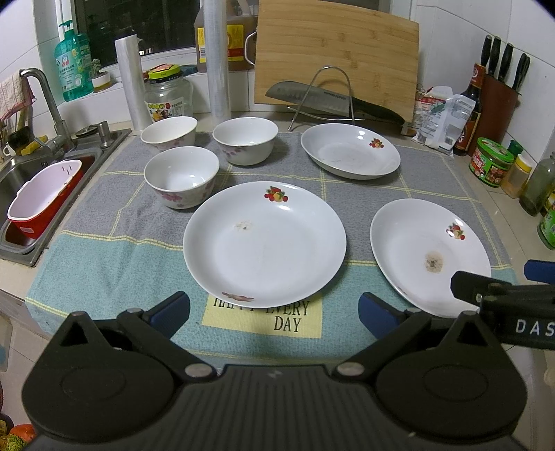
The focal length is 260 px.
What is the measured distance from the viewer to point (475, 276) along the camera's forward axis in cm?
12.1

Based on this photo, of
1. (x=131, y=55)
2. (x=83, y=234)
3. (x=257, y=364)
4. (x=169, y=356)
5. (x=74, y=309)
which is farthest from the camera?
(x=131, y=55)

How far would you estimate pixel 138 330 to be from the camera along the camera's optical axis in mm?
77

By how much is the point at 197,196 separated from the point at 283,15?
41.2 cm

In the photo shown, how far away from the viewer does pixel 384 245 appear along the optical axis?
29.8 centimetres

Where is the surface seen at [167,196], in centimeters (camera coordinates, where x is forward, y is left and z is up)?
(30.4, 13.5, 4.5)

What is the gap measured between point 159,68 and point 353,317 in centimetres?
57.2

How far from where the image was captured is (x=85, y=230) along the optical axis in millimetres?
323

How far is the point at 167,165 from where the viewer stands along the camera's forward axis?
357mm

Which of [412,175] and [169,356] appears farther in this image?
[412,175]

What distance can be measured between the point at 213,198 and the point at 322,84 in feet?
1.117

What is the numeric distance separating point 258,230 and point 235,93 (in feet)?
1.345

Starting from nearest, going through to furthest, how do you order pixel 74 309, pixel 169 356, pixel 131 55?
pixel 169 356 → pixel 74 309 → pixel 131 55

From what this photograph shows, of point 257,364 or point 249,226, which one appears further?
point 249,226

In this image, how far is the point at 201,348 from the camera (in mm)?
223

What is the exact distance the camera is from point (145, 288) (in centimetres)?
26.7

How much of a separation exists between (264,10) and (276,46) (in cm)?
9.0

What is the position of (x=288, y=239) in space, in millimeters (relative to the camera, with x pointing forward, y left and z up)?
(311, -16, -9)

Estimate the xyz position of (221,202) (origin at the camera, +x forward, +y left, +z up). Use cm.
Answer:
(32.3, 6.8, 3.8)

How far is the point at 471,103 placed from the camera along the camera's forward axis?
1.299 ft

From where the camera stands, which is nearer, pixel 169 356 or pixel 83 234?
pixel 169 356

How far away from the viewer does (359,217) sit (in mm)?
346

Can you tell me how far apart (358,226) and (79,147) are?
27.79 inches
